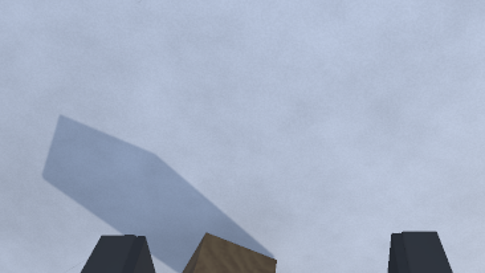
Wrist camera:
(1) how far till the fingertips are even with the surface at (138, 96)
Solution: 104 millimetres.
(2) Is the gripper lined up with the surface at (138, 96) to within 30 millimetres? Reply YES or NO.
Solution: NO.
